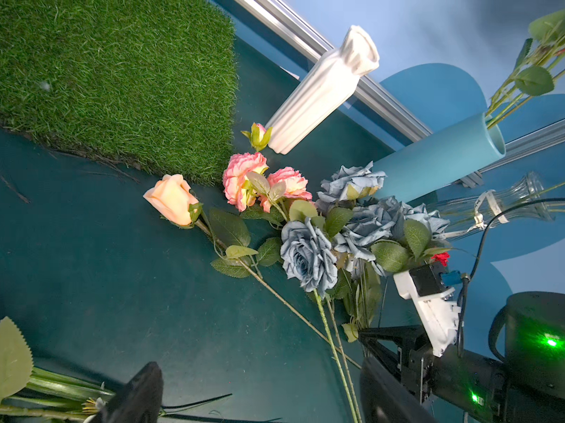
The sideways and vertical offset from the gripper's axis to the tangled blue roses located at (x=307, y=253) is 0.057 metres right and 0.066 metres down.
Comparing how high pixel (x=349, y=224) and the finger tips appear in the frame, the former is higher.
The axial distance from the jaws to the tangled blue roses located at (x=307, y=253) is 0.179 metres.
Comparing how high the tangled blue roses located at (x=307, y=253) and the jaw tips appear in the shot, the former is higher.
